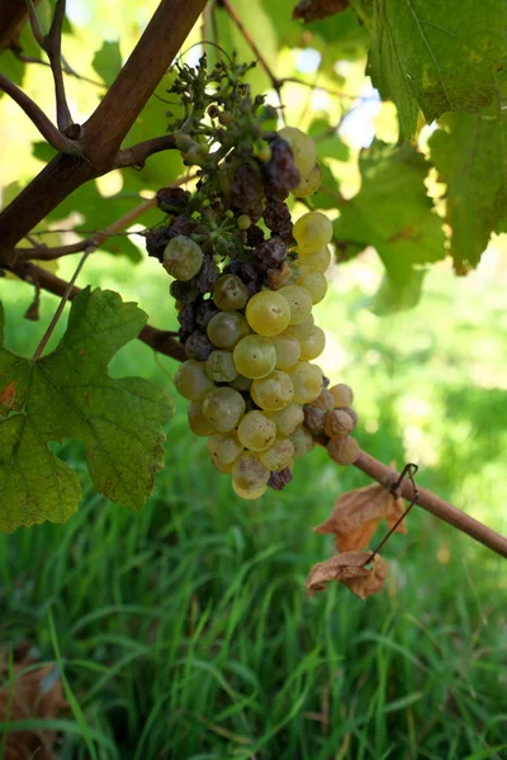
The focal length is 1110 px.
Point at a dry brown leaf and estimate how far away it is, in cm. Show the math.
Location: (361, 516)
Edge pixels: (317, 532), (402, 499)
Apparent size = √((402 - 317)² + (532 - 499)²) = 91 px
Physical size ≈ 3.8 cm
Distance = focal length · physical size / apparent size = 1110 · 3.8 / 91 = 46.4 cm
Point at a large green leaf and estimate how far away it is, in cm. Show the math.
Location: (392, 212)
Edge pixels: (384, 143), (401, 285)
Apparent size = √((401 - 384)² + (285 - 143)²) = 143 px
Physical size ≈ 7.0 cm
Distance = focal length · physical size / apparent size = 1110 · 7.0 / 143 = 54.3 cm
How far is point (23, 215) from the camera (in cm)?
39.9
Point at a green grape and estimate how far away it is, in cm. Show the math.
Location: (301, 150)
Edge pixels: (289, 127), (311, 170)
Apparent size = √((311 - 289)² + (170 - 127)²) = 48 px
Physical size ≈ 1.6 cm
Distance = focal length · physical size / apparent size = 1110 · 1.6 / 48 = 37.0 cm
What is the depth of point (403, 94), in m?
0.393
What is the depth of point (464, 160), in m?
0.493
